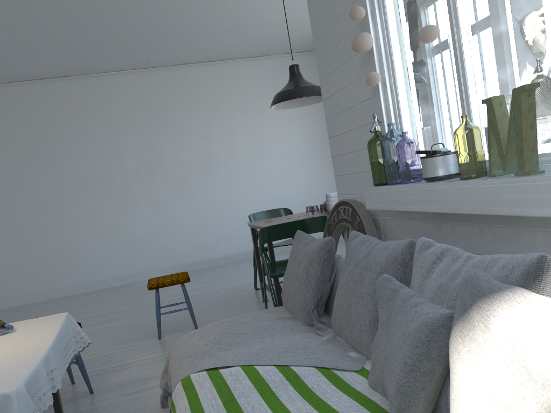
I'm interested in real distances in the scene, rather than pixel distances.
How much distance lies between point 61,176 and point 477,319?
8.11m

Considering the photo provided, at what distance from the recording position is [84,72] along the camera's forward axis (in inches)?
315

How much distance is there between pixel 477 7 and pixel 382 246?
1089 millimetres

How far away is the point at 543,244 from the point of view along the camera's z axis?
1.79m

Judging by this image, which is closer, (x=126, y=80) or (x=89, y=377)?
(x=89, y=377)

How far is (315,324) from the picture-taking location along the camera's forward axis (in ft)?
8.17

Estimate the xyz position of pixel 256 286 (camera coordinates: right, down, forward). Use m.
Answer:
(-0.24, 0.92, 6.13)

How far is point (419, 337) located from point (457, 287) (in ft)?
0.72

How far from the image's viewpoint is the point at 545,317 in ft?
3.69

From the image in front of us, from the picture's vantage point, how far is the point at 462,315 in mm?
1250

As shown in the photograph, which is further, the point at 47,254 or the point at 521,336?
the point at 47,254

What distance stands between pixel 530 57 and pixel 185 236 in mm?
7395

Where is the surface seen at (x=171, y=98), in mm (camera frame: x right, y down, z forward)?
(-1858, -2080, 8516)

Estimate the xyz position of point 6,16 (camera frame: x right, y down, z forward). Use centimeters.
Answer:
(-303, -224, 539)

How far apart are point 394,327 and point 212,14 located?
578cm

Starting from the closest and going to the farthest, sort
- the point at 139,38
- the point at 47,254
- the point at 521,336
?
the point at 521,336 → the point at 139,38 → the point at 47,254

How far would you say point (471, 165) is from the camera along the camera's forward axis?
844 centimetres

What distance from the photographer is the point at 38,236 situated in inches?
317

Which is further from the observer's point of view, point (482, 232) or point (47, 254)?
point (47, 254)

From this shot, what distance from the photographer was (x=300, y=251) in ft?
9.62

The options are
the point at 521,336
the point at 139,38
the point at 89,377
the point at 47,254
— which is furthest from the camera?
the point at 47,254

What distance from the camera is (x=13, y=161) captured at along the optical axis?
7934mm

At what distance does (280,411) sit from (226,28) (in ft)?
20.9
